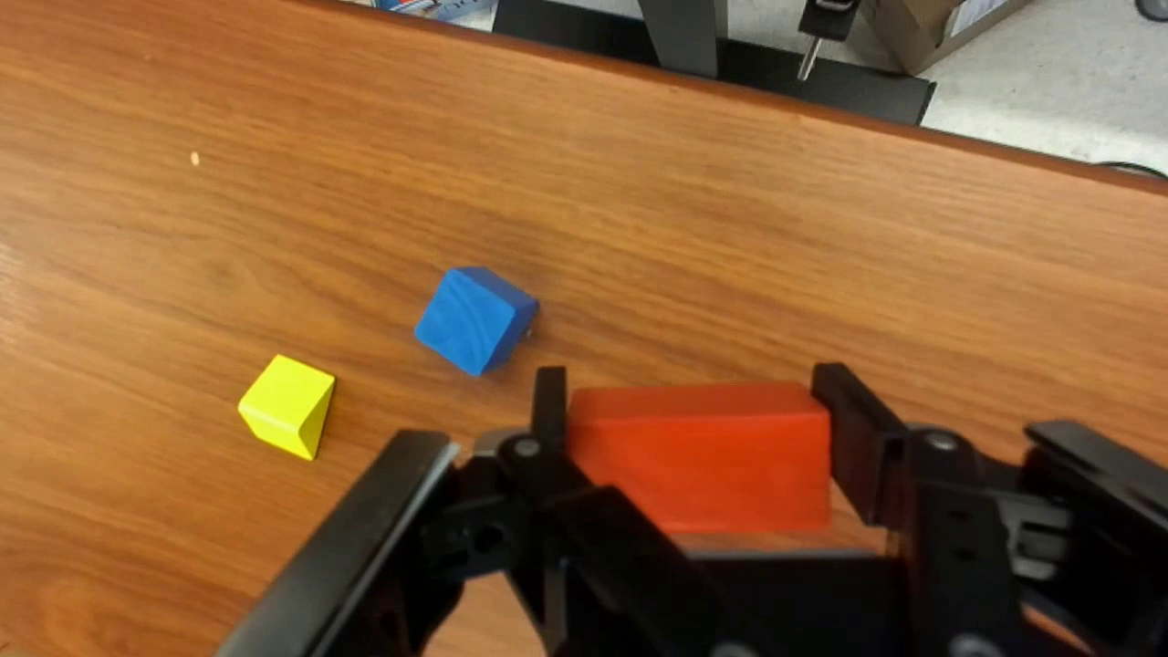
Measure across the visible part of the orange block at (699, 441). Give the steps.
Real span ≈ 3.6 cm
Endpoints: (699, 384), (701, 534)
Span in the image = √((701 − 699)² + (534 − 384)²) = 150 px
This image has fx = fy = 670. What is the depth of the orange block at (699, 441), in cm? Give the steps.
Distance from the camera = focal length × real span / span in the image = 670 × 3.6 / 150 = 16.1 cm
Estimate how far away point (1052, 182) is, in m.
0.23
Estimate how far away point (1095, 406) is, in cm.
23.6
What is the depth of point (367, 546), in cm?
9.4
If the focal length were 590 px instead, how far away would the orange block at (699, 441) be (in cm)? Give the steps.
Distance from the camera = focal length × real span / span in the image = 590 × 3.6 / 150 = 14.2 cm
